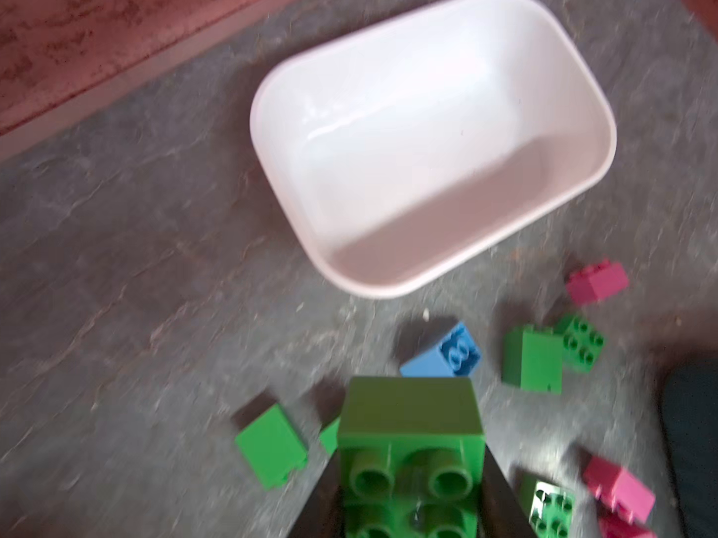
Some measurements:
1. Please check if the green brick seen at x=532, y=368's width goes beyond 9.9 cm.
No.
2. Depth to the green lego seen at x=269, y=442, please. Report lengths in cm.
22.1 cm.
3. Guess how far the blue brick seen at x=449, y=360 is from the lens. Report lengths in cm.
23.5 cm.
